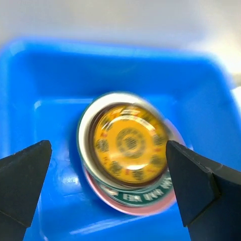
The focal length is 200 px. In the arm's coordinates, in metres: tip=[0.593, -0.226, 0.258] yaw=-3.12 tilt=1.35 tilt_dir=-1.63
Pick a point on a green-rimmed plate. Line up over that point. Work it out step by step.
Green-rimmed plate: at (150, 197)
Spot straight below the gripper: (74, 185)
Offset right in the image: about 0.123 m
Offset up in the image: about -0.021 m
Image right, in the arm's axes = (cos(yaw), sin(yaw)) = (cos(-3.12), sin(-3.12)) = (-1.000, -0.022)
Image up, in the arm's axes = (-sin(yaw), cos(yaw)) = (0.022, -1.000)
Move = offset right * image right + offset up * image up = 0.123 * (-1.000, -0.022) + (-0.021) * (0.022, -1.000) = (-0.123, 0.018) m
Goal = tip + move = (0.593, -0.226) + (-0.123, 0.018) = (0.470, -0.208) m
Length of the move = sqrt((-0.123)^2 + 0.018^2) = 0.124 m
Lined up before moving (within 0.02 m)? 0.124 >= 0.02, so no
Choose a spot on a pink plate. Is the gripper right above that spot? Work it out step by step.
Pink plate: at (140, 208)
Spot straight below the gripper: (74, 185)
Offset right in the image: about 0.106 m
Offset up in the image: about -0.037 m
Image right, in the arm's axes = (cos(yaw), sin(yaw)) = (cos(-3.12), sin(-3.12)) = (-1.000, -0.022)
Image up, in the arm's axes = (-sin(yaw), cos(yaw)) = (0.022, -1.000)
Move = offset right * image right + offset up * image up = 0.106 * (-1.000, -0.022) + (-0.037) * (0.022, -1.000) = (-0.107, 0.035) m
Goal = tip + move = (0.593, -0.226) + (-0.107, 0.035) = (0.486, -0.191) m
Length of the move = sqrt((-0.107)^2 + 0.035^2) = 0.113 m
Lined up (within 0.02 m)? 0.113 >= 0.02, so no
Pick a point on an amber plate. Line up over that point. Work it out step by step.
Amber plate: at (130, 143)
Spot straight below the gripper: (74, 185)
Offset right in the image: about 0.091 m
Offset up in the image: about 0.073 m
Image right, in the arm's axes = (cos(yaw), sin(yaw)) = (cos(-3.12), sin(-3.12)) = (-1.000, -0.022)
Image up, in the arm's axes = (-sin(yaw), cos(yaw)) = (0.022, -1.000)
Move = offset right * image right + offset up * image up = 0.091 * (-1.000, -0.022) + 0.073 * (0.022, -1.000) = (-0.089, -0.075) m
Goal = tip + move = (0.593, -0.226) + (-0.089, -0.075) = (0.504, -0.301) m
Length of the move = sqrt((-0.089)^2 + (-0.075)^2) = 0.116 m
Lined up before moving (within 0.02 m)? 0.116 >= 0.02, so no
